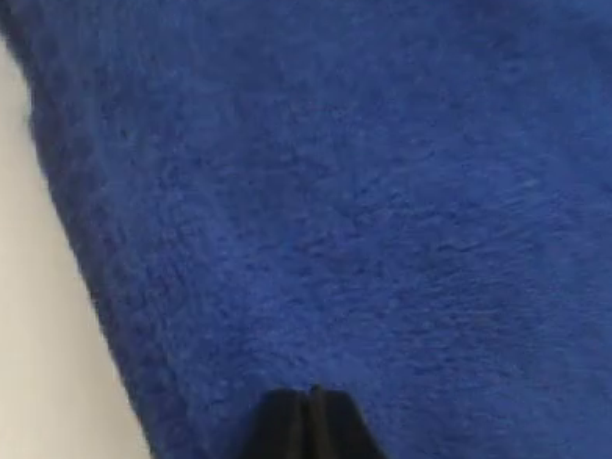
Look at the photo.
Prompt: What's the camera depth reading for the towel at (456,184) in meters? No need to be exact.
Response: 0.14

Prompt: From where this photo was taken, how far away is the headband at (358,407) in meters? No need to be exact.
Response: not in view

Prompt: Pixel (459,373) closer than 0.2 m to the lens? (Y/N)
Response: Y

